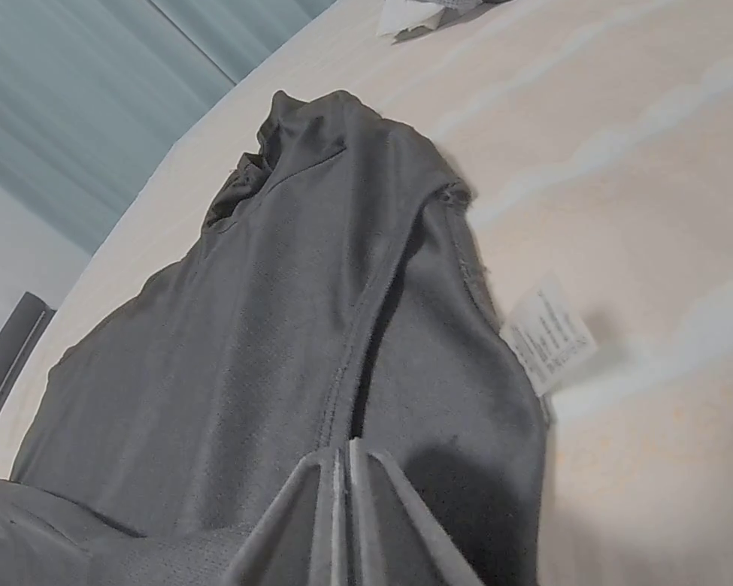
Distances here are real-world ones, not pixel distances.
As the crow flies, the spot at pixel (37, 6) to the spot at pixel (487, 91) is 212.6 cm.
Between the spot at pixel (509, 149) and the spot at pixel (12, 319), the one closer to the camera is the spot at pixel (509, 149).
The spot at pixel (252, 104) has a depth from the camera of 65.0 cm.
